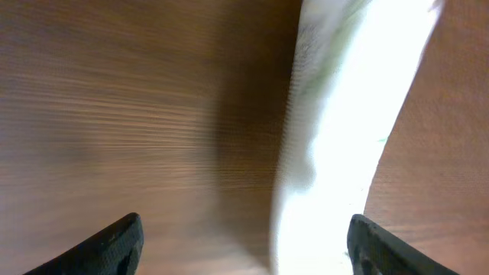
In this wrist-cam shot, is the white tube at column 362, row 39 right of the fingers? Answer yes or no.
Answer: Yes.
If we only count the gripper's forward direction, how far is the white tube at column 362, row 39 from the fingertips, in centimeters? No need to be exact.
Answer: Around 7 cm.
